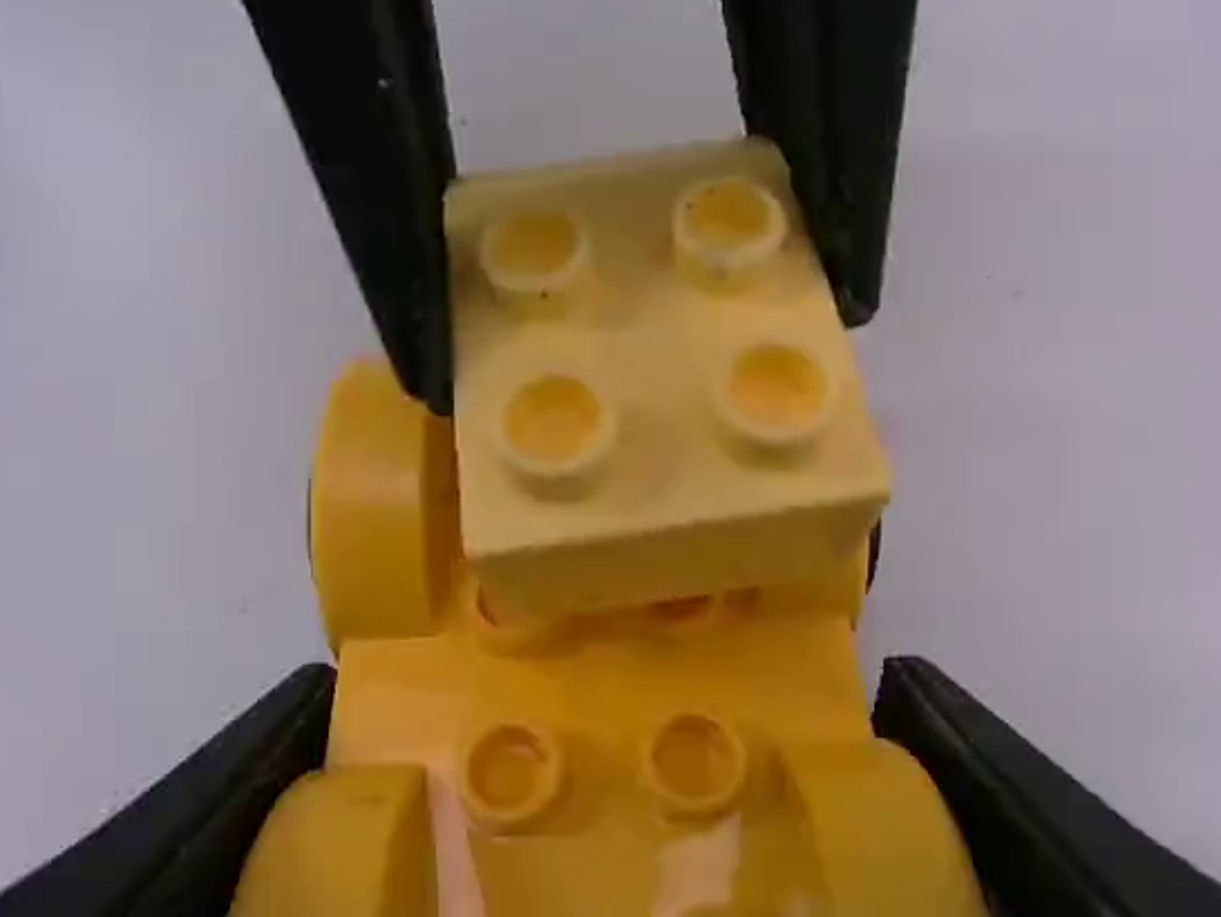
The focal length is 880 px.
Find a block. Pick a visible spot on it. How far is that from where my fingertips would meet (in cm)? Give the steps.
Where the fingertips would meet: pixel (624, 712), depth ≈ 9.5 cm
Block: pixel (660, 370), depth ≈ 7.0 cm
Forward = object depth - fingertip depth = 7.0 - 9.5 = -2.5 cm
Right of the fingertips ≈ 0.3 cm
Down from the fingertips ≈ -3.6 cm
Distance = sqrt(forward^2 + right^2 + down^2) = sqrt((-2.5)^2 + 0.3^2 + (-3.6)^2) = 4.4 cm
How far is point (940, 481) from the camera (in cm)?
11.9
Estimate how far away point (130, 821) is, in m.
0.06
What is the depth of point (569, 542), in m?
0.07
